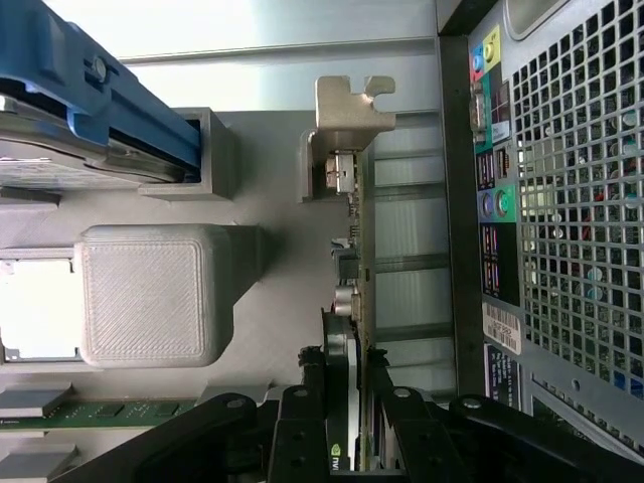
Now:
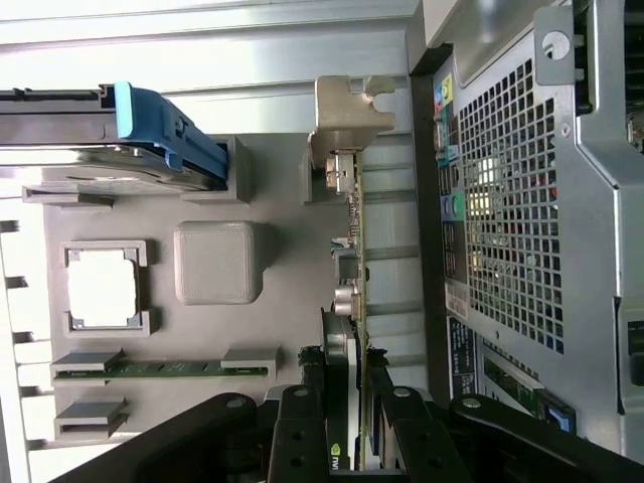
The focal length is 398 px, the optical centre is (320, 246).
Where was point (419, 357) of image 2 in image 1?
[446, 391]
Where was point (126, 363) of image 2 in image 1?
[75, 404]
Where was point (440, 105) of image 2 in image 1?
[479, 72]
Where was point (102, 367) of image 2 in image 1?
[40, 413]
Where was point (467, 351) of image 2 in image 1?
[510, 388]
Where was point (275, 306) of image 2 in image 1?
[266, 330]
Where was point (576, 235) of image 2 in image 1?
out of view
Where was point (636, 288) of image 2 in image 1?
out of view
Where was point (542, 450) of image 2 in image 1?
on the gripper
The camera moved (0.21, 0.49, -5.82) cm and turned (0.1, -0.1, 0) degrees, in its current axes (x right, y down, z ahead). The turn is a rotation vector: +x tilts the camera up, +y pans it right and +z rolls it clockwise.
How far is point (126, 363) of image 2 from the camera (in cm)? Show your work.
Match in image 1: (75, 404)
Lens distortion: small
Without the rotation = (75, 404) rotated by (-0.1, 0.1, 0) degrees = (76, 405)
Shift in x = 76 - 126 = -50 px
Pixels from centre = 76 - 320 = -244 px
Depth = (focal length × move right - pixels from centre × move ahead) / shift = (398 × 0.21 - (-244) × (-5.82)) / (-50) = (83.58 - 1420.08) / (-50) = -1336.5 / (-50) = 26.7 cm
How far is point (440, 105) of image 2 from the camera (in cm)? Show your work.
Match in image 1: (479, 72)
Lens distortion: small
Without the rotation = (479, 72) rotated by (-0.1, 0.1, 0) degrees = (480, 73)
Shift in x = 480 - 440 = 40 px
Pixels from centre = 480 - 320 = 160 px
Depth = (focal length × move right - pixels from centre × move ahead) / shift = (398 × 0.21 - 160 × (-5.82)) / 40 = (83.58 - (-931.2)) / 40 = 1014.78 / 40 = 25.4 cm
